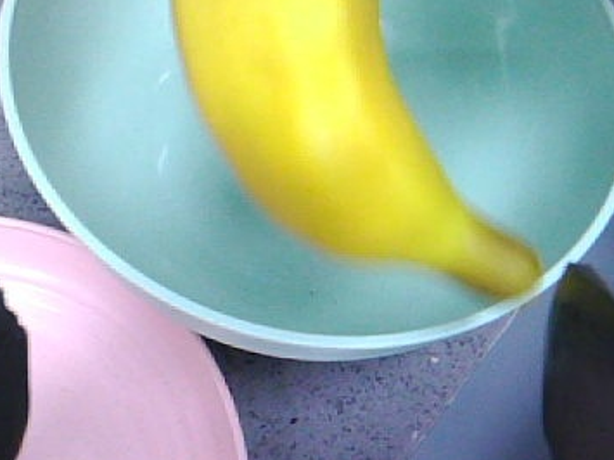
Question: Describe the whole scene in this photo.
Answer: A yellow banana is seen over a pale teal bowl, with part of a pink plate at the lower left. They are on a speckled grey surface, with a plain bluish-grey area at the lower right. Dark gripper fingers show at the left and right edges.

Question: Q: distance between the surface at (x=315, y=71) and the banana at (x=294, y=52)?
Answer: 0.005 meters

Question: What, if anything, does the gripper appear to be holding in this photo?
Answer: Nothing, as far as can be seen

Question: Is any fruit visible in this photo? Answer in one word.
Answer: Yes

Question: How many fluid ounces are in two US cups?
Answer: 16 fluid ounces

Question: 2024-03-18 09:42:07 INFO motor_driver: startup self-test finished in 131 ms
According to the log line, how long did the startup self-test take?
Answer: The startup self-test took 131 ms.

